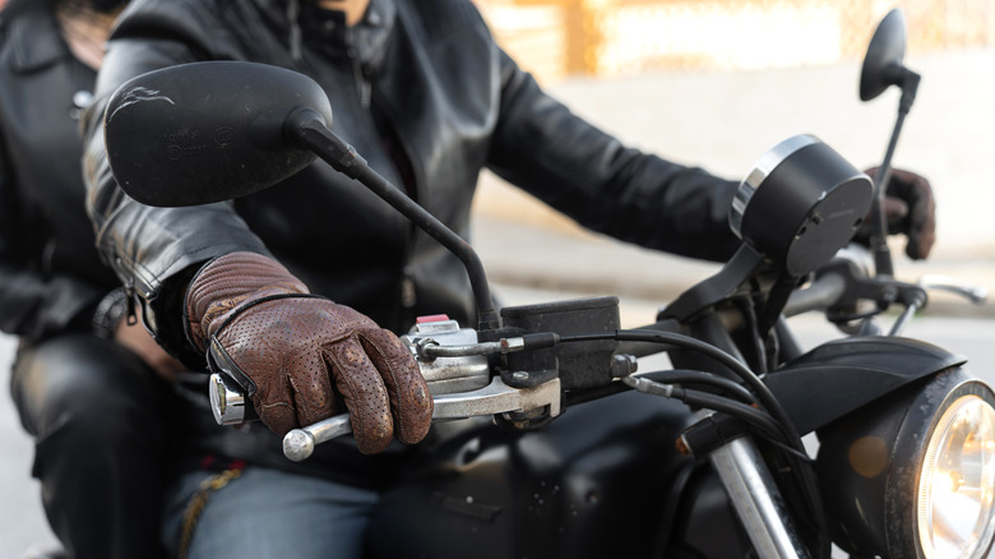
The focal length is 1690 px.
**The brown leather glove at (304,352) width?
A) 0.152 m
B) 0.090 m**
B

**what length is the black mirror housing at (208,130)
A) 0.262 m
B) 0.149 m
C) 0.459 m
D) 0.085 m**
B

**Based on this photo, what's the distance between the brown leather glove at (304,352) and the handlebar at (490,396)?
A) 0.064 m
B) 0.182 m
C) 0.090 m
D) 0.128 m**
D

